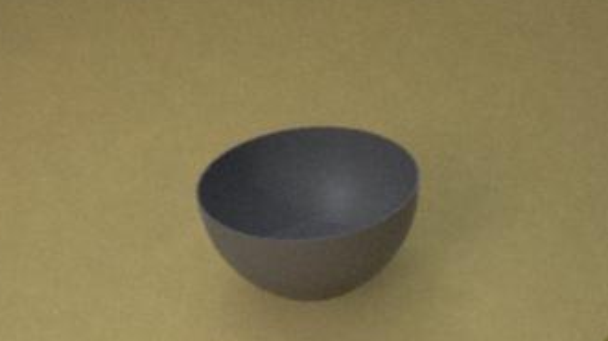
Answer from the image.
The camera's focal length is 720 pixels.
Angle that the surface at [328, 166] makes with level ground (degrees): 73
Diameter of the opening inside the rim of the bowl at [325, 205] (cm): 9.7
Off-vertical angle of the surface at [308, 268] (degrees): 11
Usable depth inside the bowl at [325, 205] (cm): 4.5
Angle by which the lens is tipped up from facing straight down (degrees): 60
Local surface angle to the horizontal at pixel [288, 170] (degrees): 72
